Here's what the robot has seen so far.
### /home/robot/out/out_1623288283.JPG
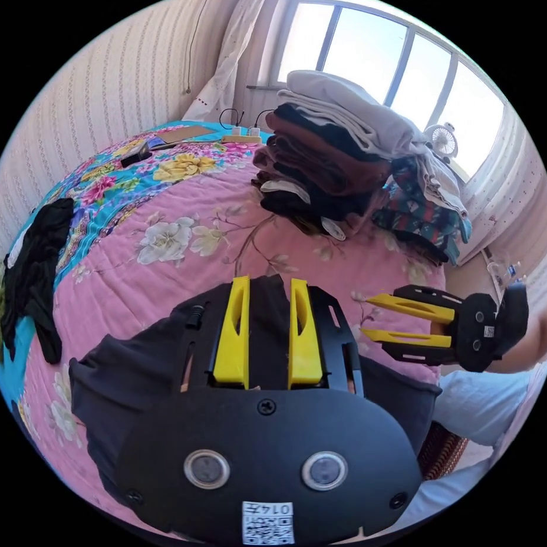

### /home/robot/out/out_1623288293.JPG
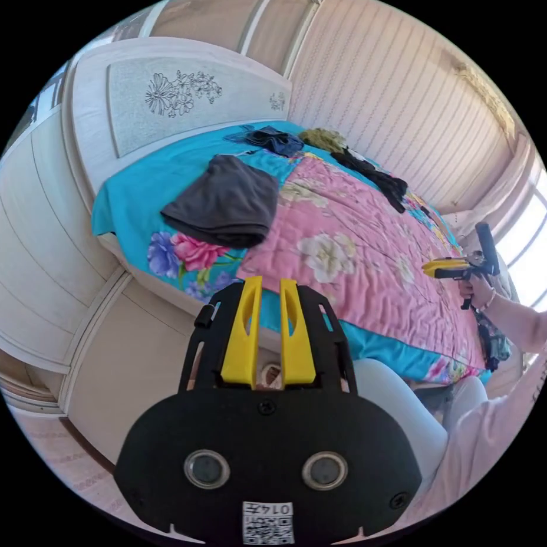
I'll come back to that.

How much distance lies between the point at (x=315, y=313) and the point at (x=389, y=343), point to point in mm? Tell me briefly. Around 344 mm, point to point.
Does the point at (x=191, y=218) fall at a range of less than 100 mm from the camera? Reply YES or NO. NO
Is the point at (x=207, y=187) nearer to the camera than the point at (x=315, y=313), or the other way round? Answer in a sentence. The point at (x=315, y=313) is closer.
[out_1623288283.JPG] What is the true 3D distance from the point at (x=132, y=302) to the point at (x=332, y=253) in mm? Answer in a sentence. They're about 356 mm apart.
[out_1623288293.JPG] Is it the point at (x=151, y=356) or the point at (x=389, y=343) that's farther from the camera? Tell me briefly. The point at (x=151, y=356), I'd say.
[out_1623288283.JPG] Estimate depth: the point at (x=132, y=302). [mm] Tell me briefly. Depth: 190 mm.
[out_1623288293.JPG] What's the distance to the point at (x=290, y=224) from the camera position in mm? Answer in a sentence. It's 357 mm away.
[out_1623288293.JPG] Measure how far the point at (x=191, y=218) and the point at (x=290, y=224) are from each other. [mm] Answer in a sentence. My estimate is 215 mm.
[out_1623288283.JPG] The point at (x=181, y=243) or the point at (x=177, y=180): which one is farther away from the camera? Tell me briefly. the point at (x=177, y=180)
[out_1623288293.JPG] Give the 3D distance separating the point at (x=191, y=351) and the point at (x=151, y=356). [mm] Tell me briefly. Best guess: 835 mm.
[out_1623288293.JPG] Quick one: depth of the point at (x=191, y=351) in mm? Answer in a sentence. It's roughly 68 mm from the lens.
